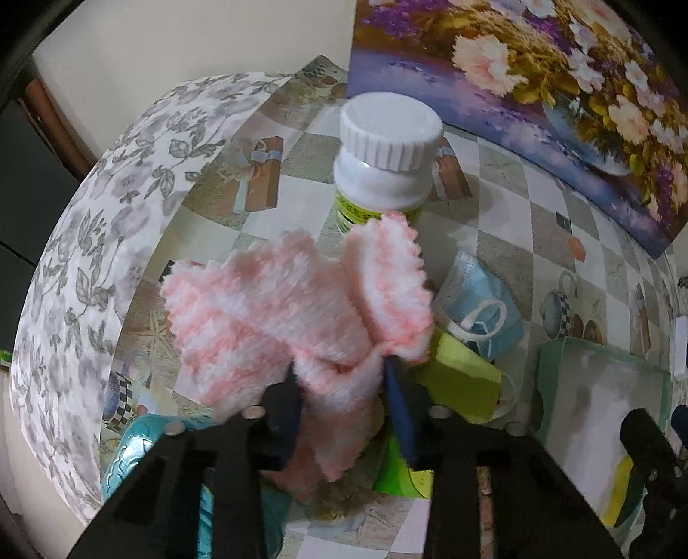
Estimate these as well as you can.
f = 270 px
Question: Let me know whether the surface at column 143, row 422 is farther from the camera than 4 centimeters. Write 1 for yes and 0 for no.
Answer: 1

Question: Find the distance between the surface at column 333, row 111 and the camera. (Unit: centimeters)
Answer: 24.9 centimeters

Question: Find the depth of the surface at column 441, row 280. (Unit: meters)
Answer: 0.183 meters

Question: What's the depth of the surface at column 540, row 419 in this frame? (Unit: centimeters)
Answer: 14.6 centimeters

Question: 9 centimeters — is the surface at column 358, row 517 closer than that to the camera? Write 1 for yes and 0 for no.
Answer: 0

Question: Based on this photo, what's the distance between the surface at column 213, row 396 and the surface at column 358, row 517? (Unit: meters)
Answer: 0.127 meters

